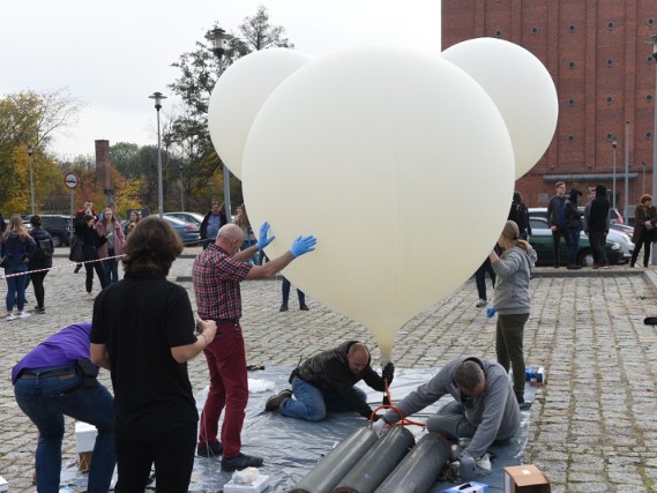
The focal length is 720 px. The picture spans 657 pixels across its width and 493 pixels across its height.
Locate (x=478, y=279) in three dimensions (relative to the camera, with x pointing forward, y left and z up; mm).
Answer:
(12232, -2553, -570)

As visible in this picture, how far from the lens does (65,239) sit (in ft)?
110

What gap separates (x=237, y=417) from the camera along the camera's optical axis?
201 inches

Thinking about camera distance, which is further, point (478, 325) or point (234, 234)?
point (478, 325)

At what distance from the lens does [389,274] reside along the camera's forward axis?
4287mm

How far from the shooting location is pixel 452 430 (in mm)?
5450

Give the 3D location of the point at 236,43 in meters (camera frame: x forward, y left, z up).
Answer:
(42.07, 5.37, 11.82)

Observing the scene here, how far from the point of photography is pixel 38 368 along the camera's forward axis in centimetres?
408

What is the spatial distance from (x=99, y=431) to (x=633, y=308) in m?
9.80

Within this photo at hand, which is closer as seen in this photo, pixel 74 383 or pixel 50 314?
pixel 74 383

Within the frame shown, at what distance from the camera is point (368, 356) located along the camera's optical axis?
19.2ft

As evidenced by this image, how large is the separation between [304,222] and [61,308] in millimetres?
10440

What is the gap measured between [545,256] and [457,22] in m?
44.8

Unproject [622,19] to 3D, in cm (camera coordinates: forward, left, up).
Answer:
(5612, -2305, 1780)

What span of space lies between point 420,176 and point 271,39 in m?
40.6

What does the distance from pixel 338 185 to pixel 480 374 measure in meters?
1.77

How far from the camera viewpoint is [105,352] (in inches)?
147

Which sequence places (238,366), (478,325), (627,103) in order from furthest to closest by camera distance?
(627,103) > (478,325) > (238,366)

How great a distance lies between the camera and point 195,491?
483 cm

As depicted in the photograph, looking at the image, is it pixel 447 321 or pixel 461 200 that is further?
pixel 447 321

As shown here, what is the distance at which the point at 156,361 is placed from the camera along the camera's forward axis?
11.5 ft

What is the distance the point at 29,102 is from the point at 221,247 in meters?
47.8

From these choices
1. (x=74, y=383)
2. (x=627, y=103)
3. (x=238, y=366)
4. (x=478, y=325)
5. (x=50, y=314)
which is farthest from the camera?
(x=627, y=103)
